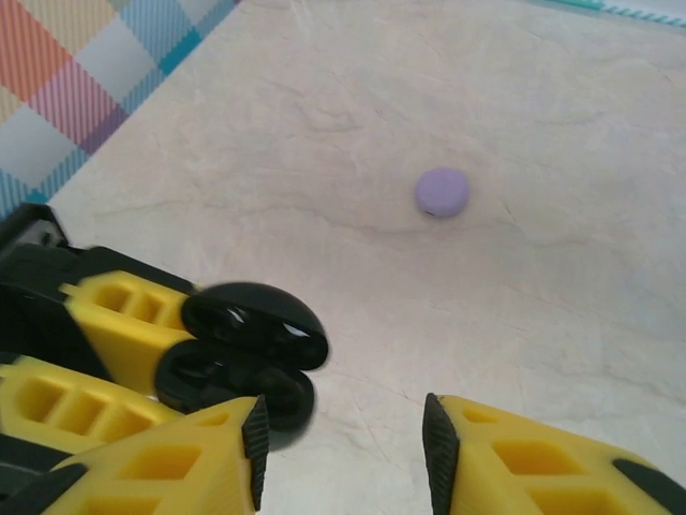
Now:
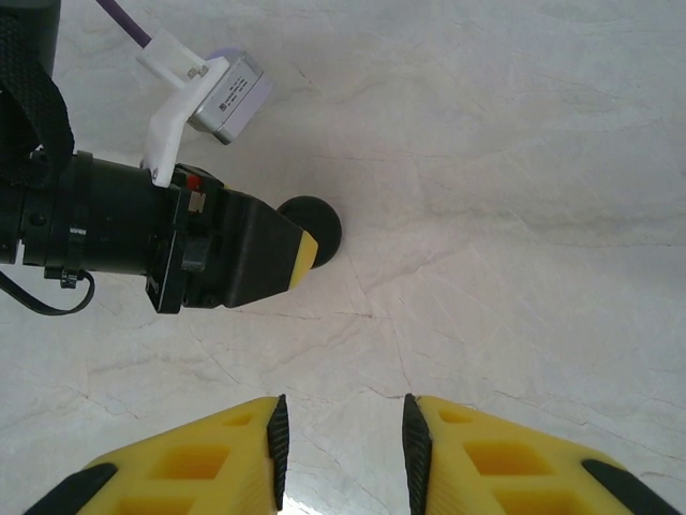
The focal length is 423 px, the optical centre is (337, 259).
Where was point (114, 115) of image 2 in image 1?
[327, 186]
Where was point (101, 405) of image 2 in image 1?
hidden
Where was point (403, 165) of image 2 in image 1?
[588, 322]
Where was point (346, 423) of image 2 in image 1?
out of view
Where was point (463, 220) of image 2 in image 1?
[638, 391]
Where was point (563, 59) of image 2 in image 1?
out of view
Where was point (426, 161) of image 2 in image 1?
[611, 326]
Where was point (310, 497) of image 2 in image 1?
out of view
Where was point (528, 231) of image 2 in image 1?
out of view
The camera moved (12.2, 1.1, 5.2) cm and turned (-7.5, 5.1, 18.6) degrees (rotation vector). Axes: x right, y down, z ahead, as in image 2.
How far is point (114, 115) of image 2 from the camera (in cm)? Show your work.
Match in image 1: (327, 186)
Lens distortion: small
Without the rotation = (327, 186) rotated by (7.5, -5.1, -18.6) degrees = (256, 141)
Parallax in x = 256 - 114 = 142 px
Pixels from centre = 256 - 337 = -81 px
Depth = (focal length × move right - pixels from centre × move ahead) / parallax = (423 × 12.2 - (-81) × 5.2) / 142 = (5160.6 - (-421.2)) / 142 = 5581.8 / 142 = 39.3 cm
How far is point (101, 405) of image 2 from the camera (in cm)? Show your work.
Match in image 1: hidden, so can't triangulate
Estimated depth ≈ 32.5 cm
